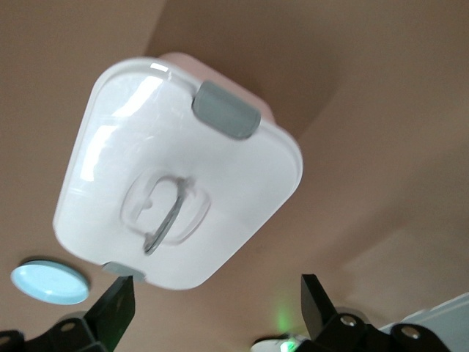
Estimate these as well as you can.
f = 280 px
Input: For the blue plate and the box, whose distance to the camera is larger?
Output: blue plate
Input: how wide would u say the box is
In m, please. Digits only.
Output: 0.24
